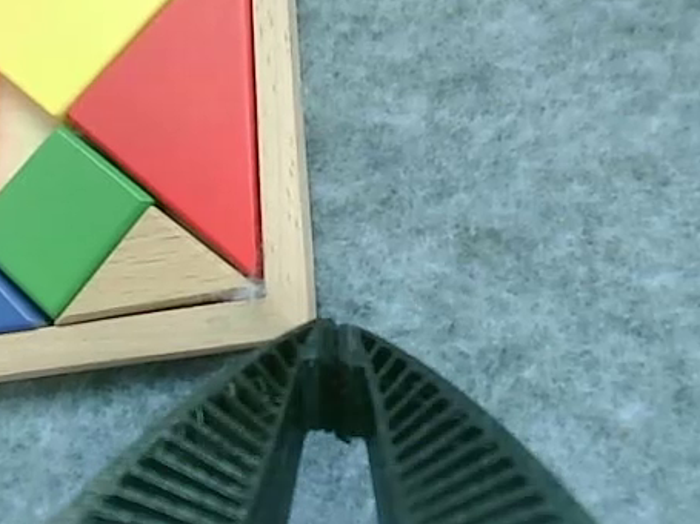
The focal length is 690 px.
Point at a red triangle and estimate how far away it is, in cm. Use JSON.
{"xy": [168, 111], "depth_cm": 16.4}
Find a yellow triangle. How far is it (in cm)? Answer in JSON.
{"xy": [48, 23], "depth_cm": 17.8}
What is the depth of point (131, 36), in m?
0.172
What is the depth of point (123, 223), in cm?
15.7
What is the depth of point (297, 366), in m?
0.112
